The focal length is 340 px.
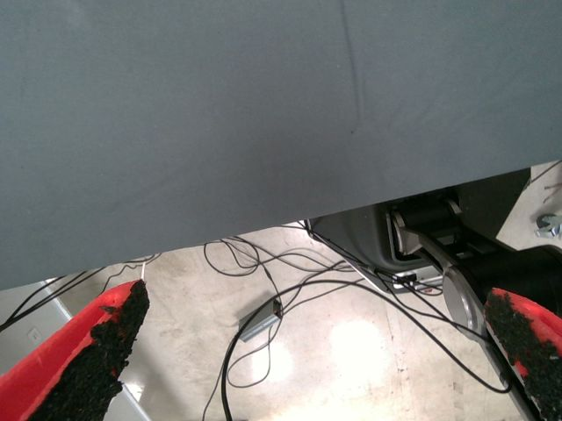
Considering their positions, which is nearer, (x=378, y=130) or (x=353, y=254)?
(x=378, y=130)

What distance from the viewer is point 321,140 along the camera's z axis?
0.276m

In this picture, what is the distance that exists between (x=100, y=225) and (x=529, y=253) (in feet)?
2.132

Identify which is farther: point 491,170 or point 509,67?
point 491,170

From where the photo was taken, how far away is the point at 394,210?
3.144 ft

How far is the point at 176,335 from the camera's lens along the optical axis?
163.6 centimetres

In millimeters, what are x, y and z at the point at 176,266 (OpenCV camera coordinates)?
(-462, 215, 1442)

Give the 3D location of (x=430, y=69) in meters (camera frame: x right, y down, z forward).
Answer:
(0.107, -0.109, 0.254)

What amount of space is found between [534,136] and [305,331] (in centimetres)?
149.9

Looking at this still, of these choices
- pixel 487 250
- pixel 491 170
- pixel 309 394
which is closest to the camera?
pixel 491 170

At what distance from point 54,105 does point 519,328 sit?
0.308m

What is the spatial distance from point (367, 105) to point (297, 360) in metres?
1.688

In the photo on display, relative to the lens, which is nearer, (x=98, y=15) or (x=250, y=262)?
(x=98, y=15)

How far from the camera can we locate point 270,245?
1.406 metres

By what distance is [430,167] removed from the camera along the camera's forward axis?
0.292 m

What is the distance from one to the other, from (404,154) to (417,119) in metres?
0.030

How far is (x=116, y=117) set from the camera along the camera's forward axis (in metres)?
0.261

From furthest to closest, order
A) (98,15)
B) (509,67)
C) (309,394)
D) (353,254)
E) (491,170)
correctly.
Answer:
(309,394)
(353,254)
(491,170)
(509,67)
(98,15)

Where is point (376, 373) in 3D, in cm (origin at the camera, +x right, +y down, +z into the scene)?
(47.3, 83.6, 180.0)

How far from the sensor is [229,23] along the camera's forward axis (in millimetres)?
233

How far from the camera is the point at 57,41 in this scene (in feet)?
0.768

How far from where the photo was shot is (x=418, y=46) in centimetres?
24.6

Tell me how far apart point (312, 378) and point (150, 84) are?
1843 mm
